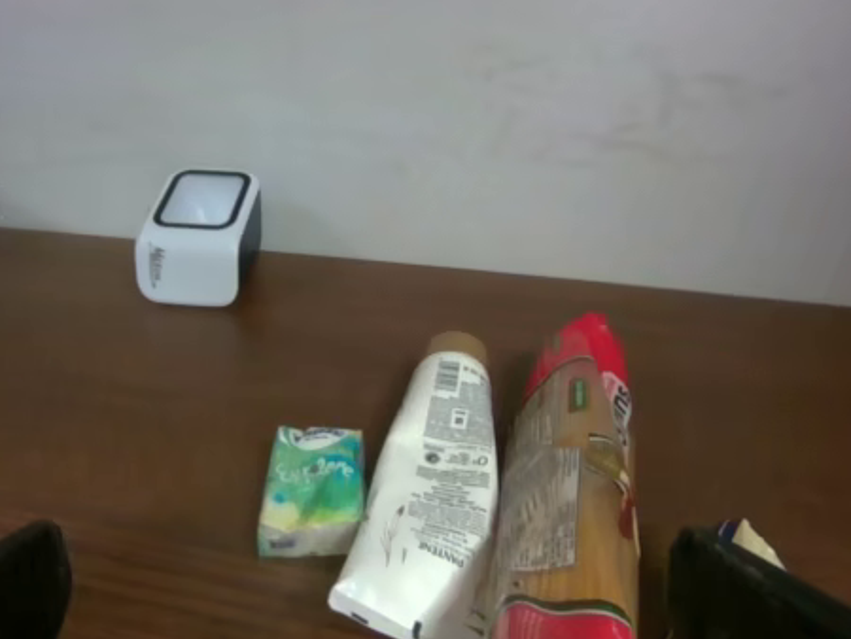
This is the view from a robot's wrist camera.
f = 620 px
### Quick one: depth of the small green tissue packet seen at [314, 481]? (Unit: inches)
12.1

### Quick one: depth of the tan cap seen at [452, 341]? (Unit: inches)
15.6

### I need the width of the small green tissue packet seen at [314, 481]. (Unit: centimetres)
4.9

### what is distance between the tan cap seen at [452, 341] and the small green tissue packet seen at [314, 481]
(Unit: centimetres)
13.8

